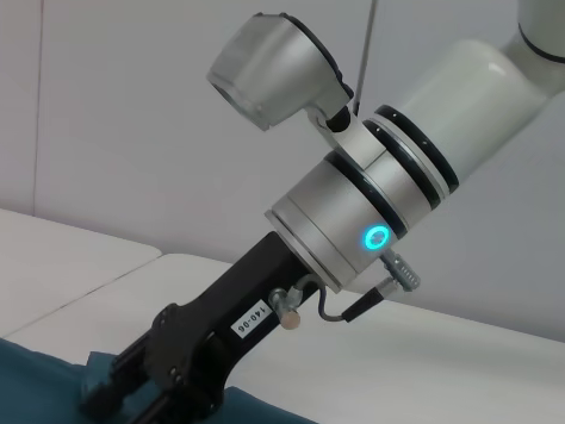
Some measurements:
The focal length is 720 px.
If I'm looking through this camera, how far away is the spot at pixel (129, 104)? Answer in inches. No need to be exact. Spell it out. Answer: thirty-three inches
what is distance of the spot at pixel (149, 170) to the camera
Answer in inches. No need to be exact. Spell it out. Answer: thirty-three inches
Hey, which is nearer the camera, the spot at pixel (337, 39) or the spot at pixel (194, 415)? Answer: the spot at pixel (194, 415)
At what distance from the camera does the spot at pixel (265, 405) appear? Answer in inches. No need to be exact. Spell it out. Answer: nineteen inches
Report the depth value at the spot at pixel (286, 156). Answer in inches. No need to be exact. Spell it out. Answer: thirty-one inches
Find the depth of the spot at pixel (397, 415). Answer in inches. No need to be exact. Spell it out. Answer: twenty-one inches
